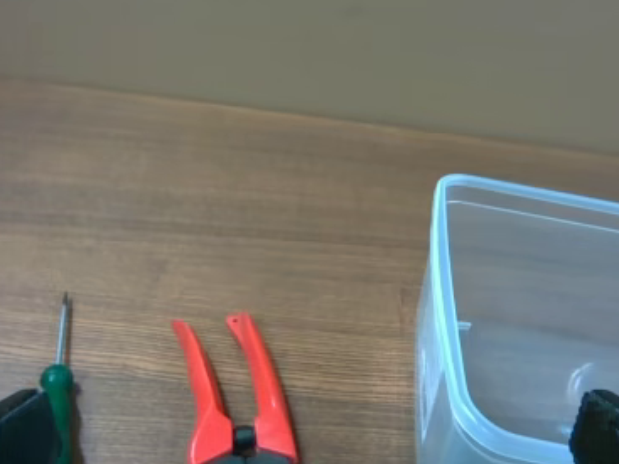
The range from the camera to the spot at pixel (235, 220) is 17.0 inches.
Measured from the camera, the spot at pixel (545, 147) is 24.6 inches away.
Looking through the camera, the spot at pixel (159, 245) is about 15.5 inches away.
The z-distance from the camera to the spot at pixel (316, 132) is 23.0 inches.
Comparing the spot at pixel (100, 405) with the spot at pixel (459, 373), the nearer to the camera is the spot at pixel (459, 373).
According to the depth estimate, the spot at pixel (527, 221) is 12.7 inches from the camera.
